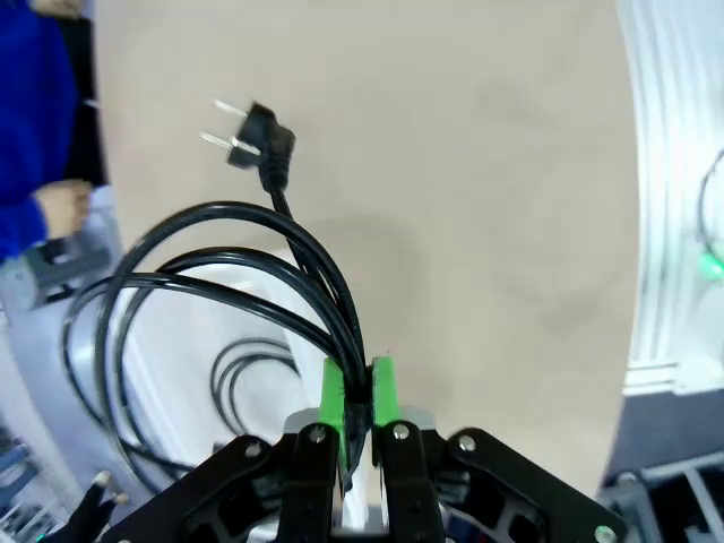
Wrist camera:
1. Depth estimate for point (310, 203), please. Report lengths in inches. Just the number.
15.7
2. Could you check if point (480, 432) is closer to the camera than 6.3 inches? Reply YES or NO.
YES
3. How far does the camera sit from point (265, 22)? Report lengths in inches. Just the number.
13.7
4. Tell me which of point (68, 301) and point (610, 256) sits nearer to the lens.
point (610, 256)
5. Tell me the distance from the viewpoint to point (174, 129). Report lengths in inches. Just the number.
16.1
